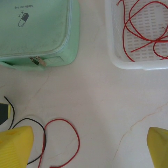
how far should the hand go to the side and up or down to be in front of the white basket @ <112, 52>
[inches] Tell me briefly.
Jog 1.6 inches right and 0.4 inches up.
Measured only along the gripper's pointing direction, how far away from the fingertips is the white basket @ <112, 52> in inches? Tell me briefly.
About 7.4 inches along the axis.
